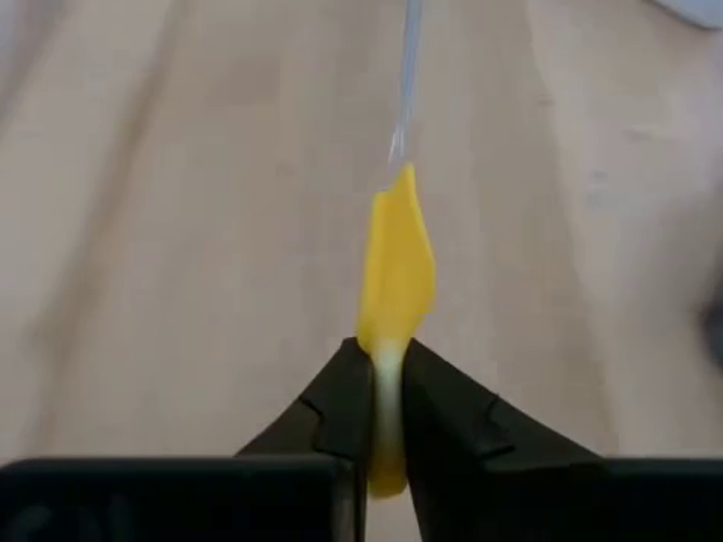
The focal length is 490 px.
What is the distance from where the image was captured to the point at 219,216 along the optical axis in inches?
6.98

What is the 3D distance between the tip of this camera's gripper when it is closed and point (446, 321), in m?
0.080

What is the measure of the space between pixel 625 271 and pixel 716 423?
6.8cm

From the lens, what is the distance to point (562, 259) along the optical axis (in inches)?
8.46

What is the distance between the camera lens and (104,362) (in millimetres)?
143

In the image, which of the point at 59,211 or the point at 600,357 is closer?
the point at 59,211

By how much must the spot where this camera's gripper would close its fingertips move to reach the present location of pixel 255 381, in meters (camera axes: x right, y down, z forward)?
(-0.038, 0.016, 0.044)

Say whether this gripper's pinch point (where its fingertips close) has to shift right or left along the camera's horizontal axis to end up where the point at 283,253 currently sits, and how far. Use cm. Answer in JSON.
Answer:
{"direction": "left", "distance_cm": 3.3}

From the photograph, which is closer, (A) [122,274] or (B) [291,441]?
(B) [291,441]

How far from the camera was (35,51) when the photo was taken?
18.8cm

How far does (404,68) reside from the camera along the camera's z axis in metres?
0.240

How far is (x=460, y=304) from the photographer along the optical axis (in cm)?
18.9

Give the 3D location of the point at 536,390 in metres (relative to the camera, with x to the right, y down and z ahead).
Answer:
(0.064, 0.044, 0.181)

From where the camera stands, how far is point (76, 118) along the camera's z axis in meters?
0.179

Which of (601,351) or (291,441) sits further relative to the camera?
(601,351)

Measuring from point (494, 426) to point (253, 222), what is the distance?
13.4 centimetres

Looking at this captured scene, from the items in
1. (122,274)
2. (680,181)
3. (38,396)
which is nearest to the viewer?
(38,396)

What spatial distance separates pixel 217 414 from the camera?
145 millimetres

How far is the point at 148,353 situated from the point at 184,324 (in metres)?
0.014

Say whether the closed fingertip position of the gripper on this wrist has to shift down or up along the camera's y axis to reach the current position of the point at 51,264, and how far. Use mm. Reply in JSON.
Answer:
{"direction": "up", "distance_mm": 21}

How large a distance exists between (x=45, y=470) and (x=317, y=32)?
0.247 m

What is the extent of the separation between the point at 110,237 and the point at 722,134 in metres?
0.333

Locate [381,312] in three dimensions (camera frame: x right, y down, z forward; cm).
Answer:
(0.4, 0.9, 10.2)

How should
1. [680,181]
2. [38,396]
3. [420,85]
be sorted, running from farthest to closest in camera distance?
[680,181], [420,85], [38,396]

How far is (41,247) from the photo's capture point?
0.153m

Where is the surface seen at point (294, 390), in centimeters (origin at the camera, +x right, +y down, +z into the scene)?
(-2.2, 3.9, 15.6)

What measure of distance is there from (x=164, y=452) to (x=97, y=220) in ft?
0.271
